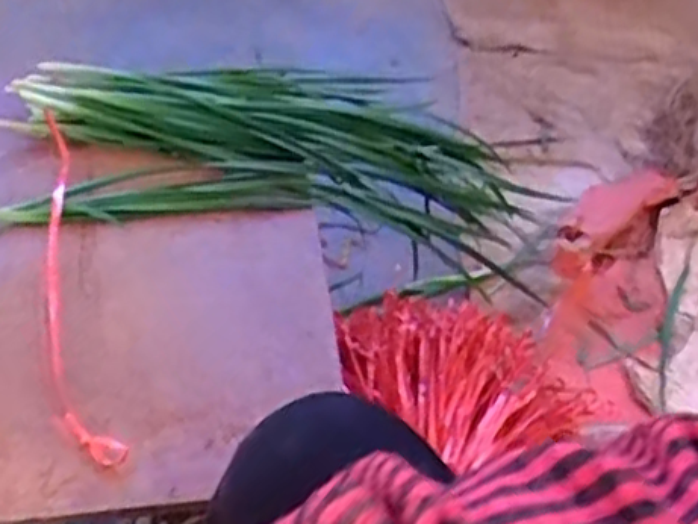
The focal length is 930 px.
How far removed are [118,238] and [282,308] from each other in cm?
13.9

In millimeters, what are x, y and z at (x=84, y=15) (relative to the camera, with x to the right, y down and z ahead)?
(-406, -377, 1416)

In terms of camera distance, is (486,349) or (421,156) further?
(486,349)

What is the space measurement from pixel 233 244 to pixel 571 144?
3.330 ft

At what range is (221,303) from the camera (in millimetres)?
687

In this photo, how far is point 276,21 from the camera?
1682 millimetres

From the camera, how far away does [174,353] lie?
65.5 centimetres

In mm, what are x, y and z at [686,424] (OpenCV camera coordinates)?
(104, 50, 284)

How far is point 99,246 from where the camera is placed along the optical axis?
2.311 ft

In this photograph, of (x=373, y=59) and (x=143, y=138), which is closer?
(x=143, y=138)

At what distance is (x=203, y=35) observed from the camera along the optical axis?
5.105ft

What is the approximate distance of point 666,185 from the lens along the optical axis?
1.423m

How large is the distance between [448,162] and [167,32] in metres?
0.772

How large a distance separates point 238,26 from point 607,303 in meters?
0.794

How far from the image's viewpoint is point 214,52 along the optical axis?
5.009 ft

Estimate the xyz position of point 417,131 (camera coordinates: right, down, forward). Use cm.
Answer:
(6.8, -13.1, 92.8)

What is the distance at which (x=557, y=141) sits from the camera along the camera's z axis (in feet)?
5.255

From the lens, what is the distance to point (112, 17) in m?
1.445

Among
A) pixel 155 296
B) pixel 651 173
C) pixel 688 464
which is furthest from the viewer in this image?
pixel 651 173

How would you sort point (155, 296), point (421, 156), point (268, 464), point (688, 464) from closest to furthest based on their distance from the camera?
point (688, 464) < point (268, 464) < point (155, 296) < point (421, 156)

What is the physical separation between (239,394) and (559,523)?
0.396 meters

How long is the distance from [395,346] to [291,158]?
11.73 inches

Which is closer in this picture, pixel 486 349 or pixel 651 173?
pixel 486 349
